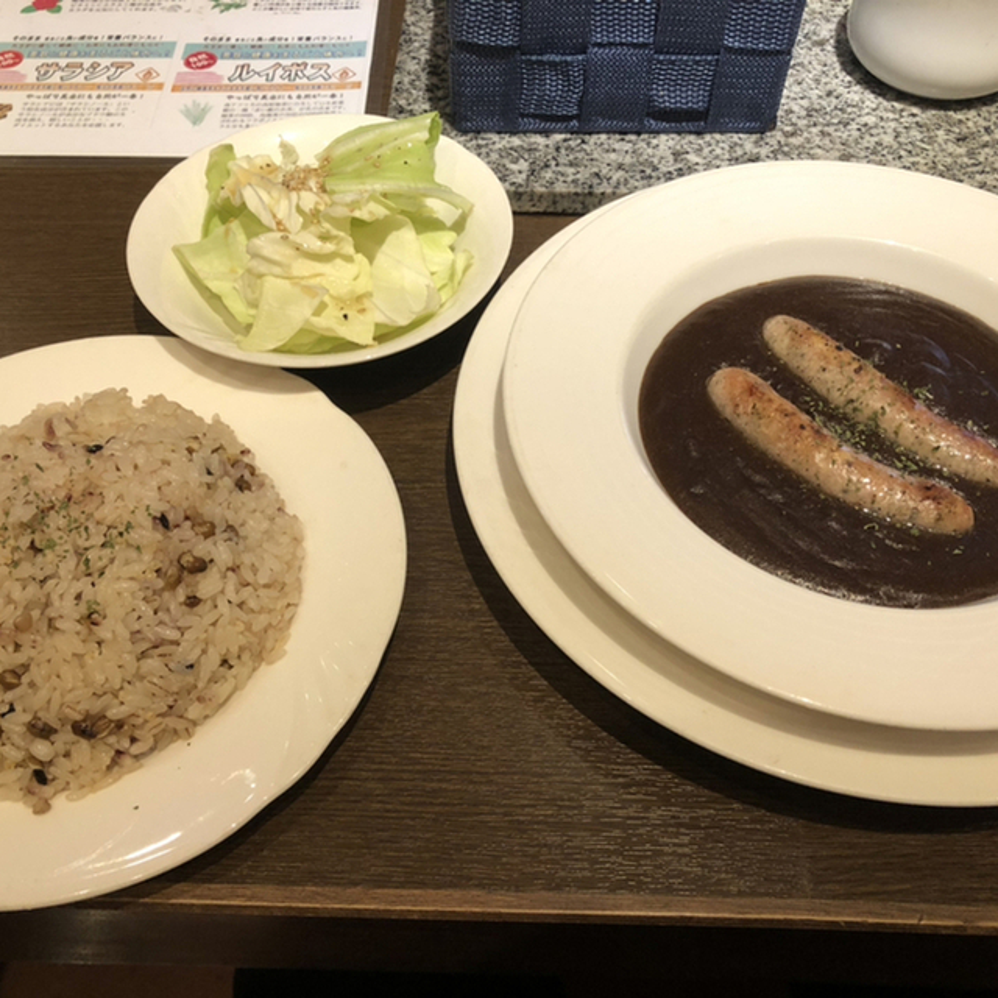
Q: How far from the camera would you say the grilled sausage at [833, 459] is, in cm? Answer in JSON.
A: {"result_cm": 39.9}
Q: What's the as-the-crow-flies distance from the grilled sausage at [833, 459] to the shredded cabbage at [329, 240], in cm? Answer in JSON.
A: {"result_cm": 21.3}
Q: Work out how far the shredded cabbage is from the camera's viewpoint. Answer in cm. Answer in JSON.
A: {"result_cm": 45.3}
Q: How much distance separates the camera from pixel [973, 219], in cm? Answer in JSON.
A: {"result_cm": 45.2}
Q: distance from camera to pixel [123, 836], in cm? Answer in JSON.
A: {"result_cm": 34.0}
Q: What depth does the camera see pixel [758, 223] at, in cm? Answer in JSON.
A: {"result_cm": 45.2}
